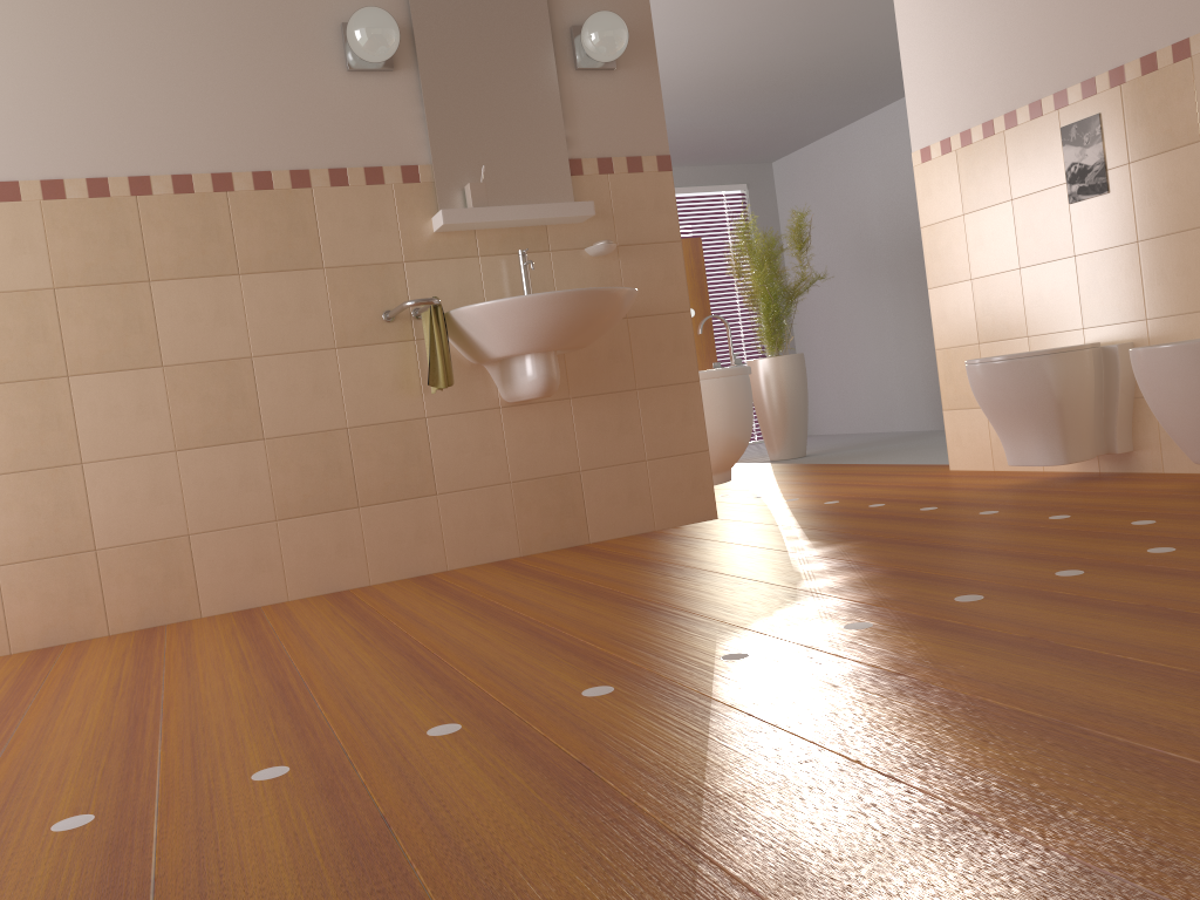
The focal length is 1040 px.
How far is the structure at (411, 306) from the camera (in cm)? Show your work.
Edge pixels: (382, 313), (440, 304)
Real size ≈ 19.0 cm
Apparent size = √((440 − 382)² + (313 − 304)²) = 59 px
Depth = focal length × real size ÷ apparent size = 1040 × 19.0 ÷ 59 = 334.9 cm
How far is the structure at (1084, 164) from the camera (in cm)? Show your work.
Edge pixels: (1079, 120), (1089, 198)
Real size ≈ 28.1 cm
Apparent size = √((1089 − 1079)² + (198 − 120)²) = 79 px
Depth = focal length × real size ÷ apparent size = 1040 × 28.1 ÷ 79 = 369.9 cm
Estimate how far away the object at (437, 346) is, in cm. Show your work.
Edge pixels: (431, 305), (442, 389)
Real size ≈ 27.7 cm
Apparent size = √((442 − 431)² + (389 − 305)²) = 85 px
Depth = focal length × real size ÷ apparent size = 1040 × 27.7 ÷ 85 = 338.9 cm
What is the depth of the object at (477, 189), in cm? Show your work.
Edge pixels: (483, 165), (484, 206)
Real size ≈ 14.0 cm
Apparent size = √((484 − 483)² + (206 − 165)²) = 41 px
Depth = focal length × real size ÷ apparent size = 1040 × 14.0 ÷ 41 = 355.1 cm
